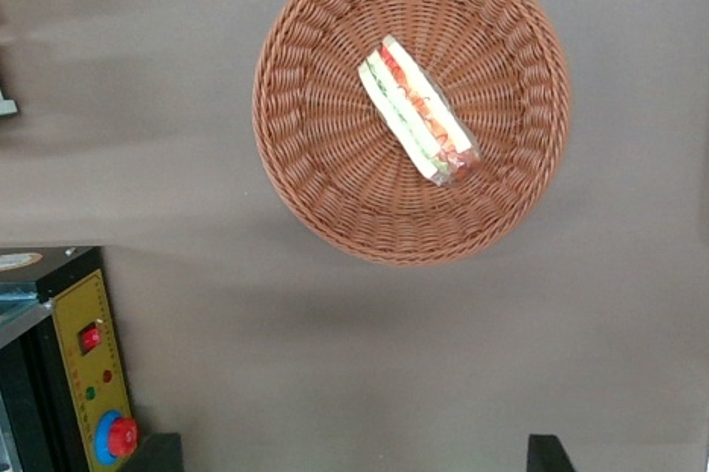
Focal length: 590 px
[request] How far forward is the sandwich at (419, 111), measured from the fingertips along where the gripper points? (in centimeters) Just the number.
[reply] 36.0
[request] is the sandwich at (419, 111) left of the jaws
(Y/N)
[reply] N.
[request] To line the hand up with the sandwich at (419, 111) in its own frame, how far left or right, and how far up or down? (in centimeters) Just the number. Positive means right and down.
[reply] [2.8, -11.6]
